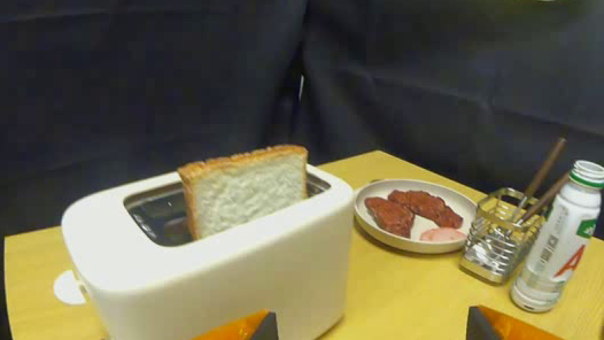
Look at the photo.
nearer the camera? the spot at (573, 194) or the spot at (173, 89)

the spot at (573, 194)

Figure out whether the spot at (262, 177) or the spot at (288, 124) is nearer the camera.

the spot at (262, 177)

the depth at the spot at (100, 43)?

approximately 29.5 in

What's the depth to the spot at (151, 192)?

approximately 10.9 in

what is distance of the spot at (133, 250) to the camera

approximately 8.1 in

